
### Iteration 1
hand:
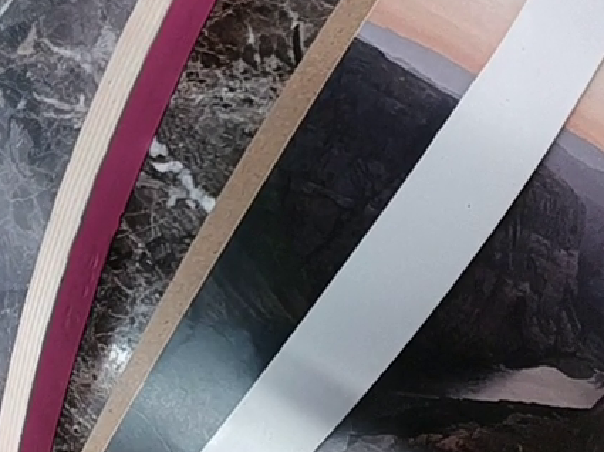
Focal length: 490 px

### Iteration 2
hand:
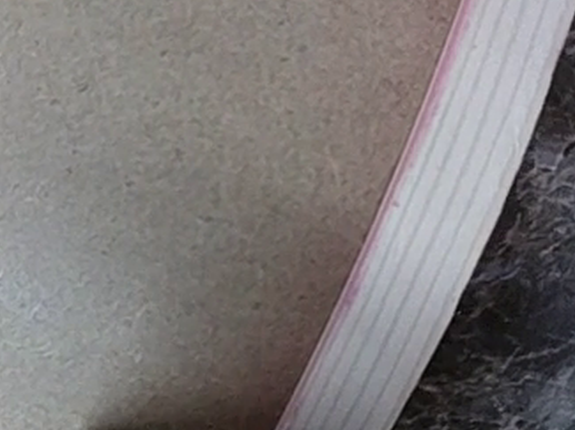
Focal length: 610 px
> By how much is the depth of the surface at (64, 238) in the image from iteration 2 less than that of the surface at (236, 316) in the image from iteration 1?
45 mm.
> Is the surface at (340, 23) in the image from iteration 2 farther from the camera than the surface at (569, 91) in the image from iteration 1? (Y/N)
N.
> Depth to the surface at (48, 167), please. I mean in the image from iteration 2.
Approximately 89 mm.
